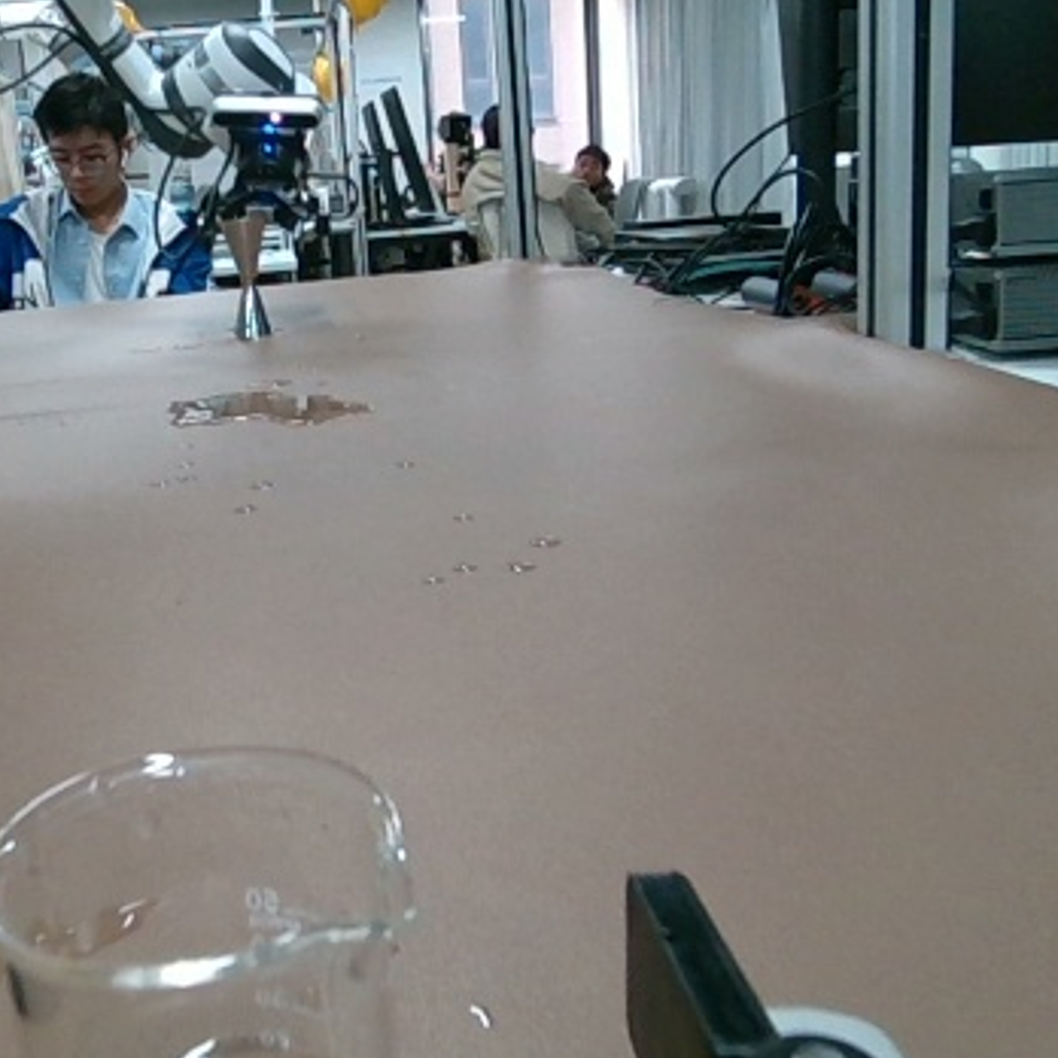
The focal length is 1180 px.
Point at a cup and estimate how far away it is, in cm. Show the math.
Location: (196, 910)
Edge pixels: (7, 966), (387, 966)
Size in pixels = 387 - 7 = 380 px
Actual size ~ 6.4 cm
Depth = focal length * actual size / size in pixels = 1180 * 6.4 / 380 = 19.9 cm
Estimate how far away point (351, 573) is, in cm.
42.5
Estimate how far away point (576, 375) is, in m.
0.796
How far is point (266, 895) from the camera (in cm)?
22.1
